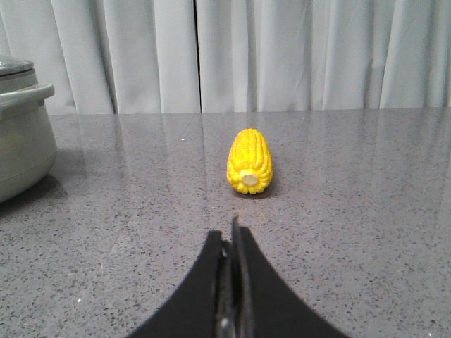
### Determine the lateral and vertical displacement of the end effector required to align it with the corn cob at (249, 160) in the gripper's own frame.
2.4 centimeters to the right, then 6.0 centimeters down

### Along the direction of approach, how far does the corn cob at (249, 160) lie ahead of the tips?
25.3 centimeters

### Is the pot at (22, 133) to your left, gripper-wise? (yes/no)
yes

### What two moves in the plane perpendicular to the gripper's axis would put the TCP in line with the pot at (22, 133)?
21.6 centimeters to the left, then 3.1 centimeters down

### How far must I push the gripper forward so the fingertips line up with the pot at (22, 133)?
25.4 centimeters

